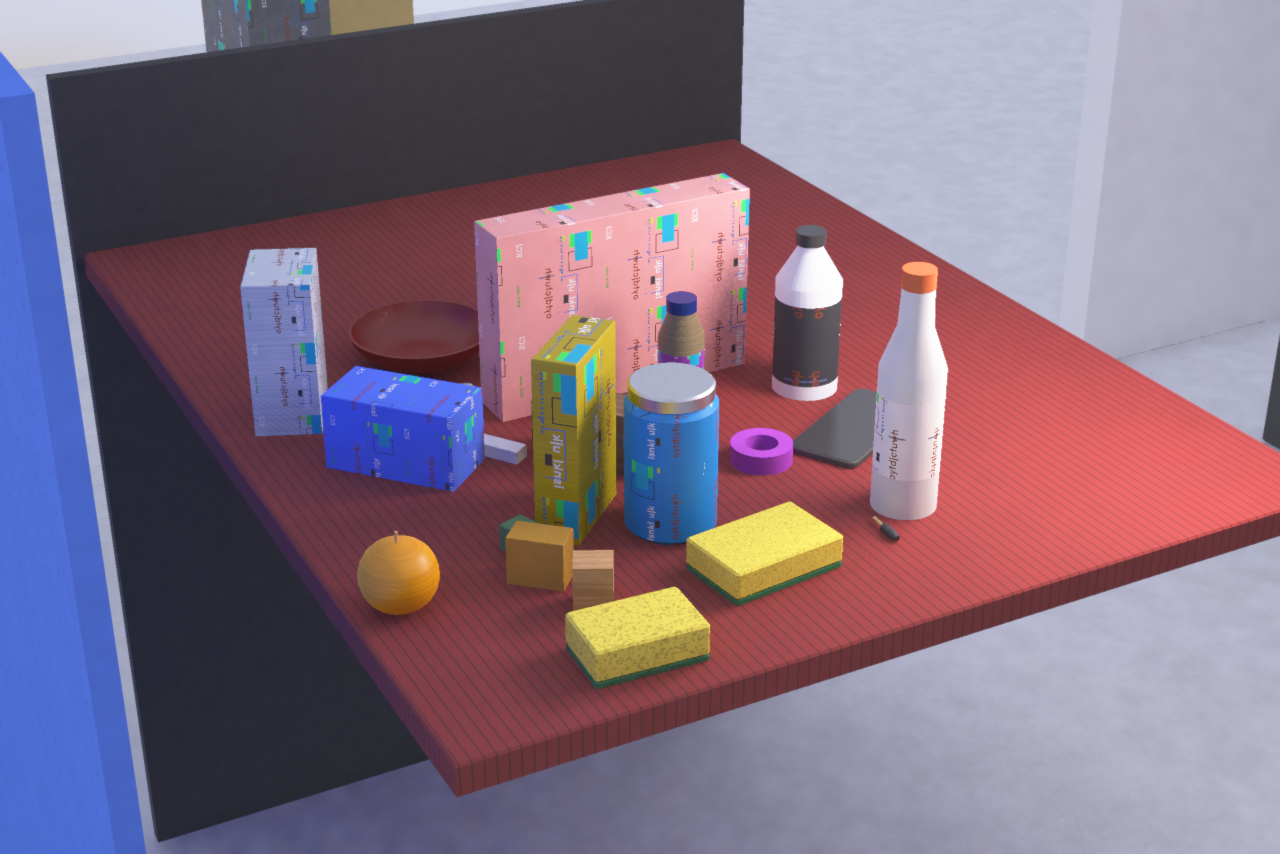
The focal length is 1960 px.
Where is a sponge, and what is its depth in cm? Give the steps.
Position in the image: (637, 637)
Opposite edges: (570, 654), (705, 620)
Apparent size = √((705 - 570)² + (654 - 620)²) = 139 px
Actual size ≈ 10.9 cm
Depth = focal length × actual size / apparent size = 1960 × 10.9 / 139 = 153.7 cm
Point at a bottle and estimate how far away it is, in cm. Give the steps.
Position in the image: (807, 320)
Opposite edges: (803, 400), (811, 225)
Apparent size = √((811 - 803)² + (400 - 225)²) = 175 px
Actual size ≈ 17.8 cm
Depth = focal length × actual size / apparent size = 1960 × 17.8 / 175 = 199.4 cm
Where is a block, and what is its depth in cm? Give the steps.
Position in the image: (592, 578)
Opposite edges: (593, 550), (593, 606)
Apparent size = 606 - 550 = 56 px
Actual size ≈ 4.6 cm
Depth = focal length × actual size / apparent size = 1960 × 4.6 / 56 = 161.0 cm
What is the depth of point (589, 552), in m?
1.615
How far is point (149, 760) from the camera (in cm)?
264.3
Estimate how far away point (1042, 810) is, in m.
2.768
